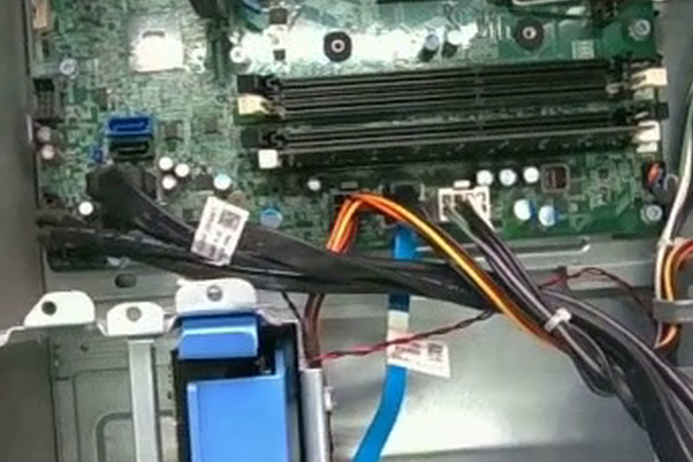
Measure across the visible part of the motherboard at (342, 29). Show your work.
Actual size ≈ 24.5 cm
Edge pixels: (29, 29), (657, 29)
Size in pixels = 657 - 29 = 628 px
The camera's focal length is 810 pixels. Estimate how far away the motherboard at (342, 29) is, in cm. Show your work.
Depth = focal length · actual size / size in pixels = 810 · 24.5 / 628 = 31.6 cm
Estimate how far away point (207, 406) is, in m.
0.176
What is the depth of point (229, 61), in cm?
31.4
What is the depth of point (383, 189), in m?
0.305
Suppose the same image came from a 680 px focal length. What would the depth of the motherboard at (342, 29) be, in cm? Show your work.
Depth = focal length · actual size / size in pixels = 680 · 24.5 / 628 = 26.5 cm
